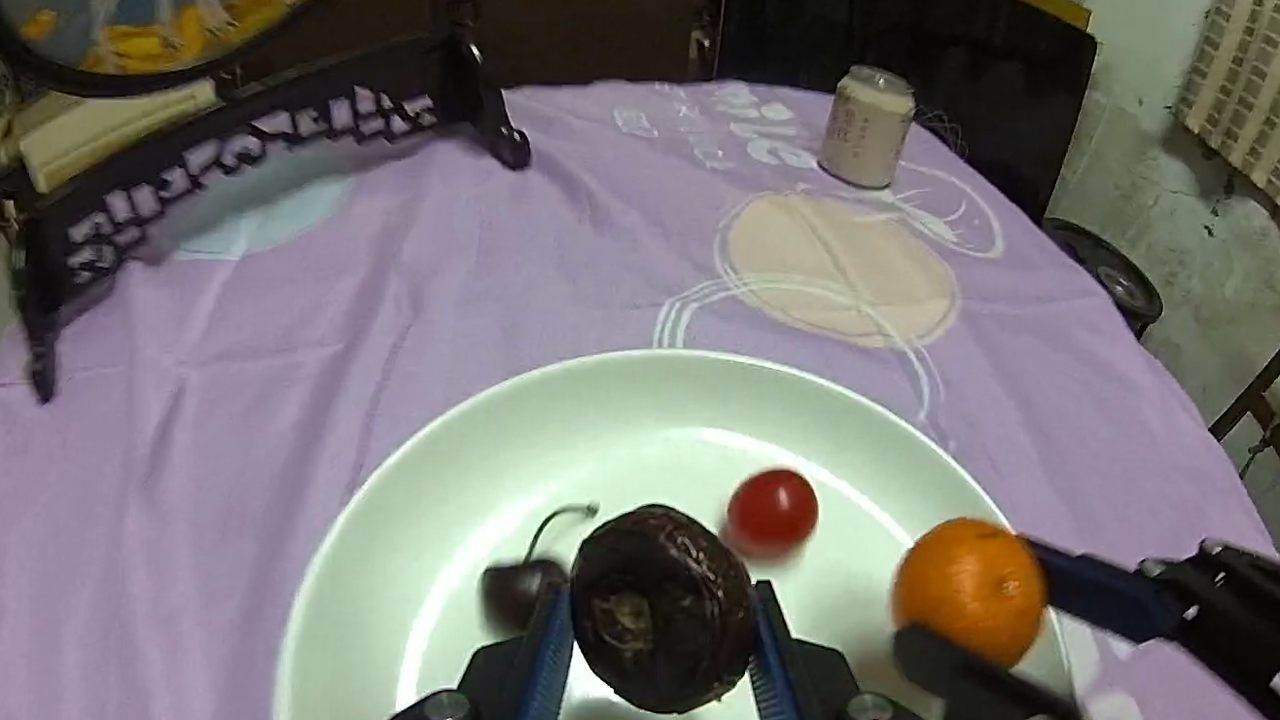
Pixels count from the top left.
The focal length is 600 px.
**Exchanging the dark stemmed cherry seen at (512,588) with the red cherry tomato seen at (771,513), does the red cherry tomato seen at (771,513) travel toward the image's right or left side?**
Left.

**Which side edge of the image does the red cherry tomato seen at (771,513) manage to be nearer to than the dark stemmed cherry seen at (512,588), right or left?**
Right.

